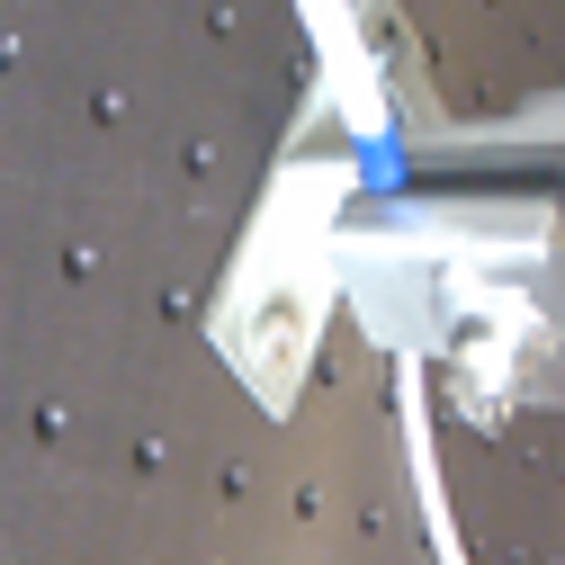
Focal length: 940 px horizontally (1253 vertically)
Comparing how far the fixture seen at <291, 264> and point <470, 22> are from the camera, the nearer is the fixture seen at <291, 264>.
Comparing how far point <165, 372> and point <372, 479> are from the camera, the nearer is point <165, 372>.
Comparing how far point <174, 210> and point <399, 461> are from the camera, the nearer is point <174, 210>.
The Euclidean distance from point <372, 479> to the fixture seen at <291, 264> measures five centimetres.
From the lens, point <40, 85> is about seventeen centimetres away.
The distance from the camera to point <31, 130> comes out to seventeen centimetres.
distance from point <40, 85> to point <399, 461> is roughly twelve centimetres
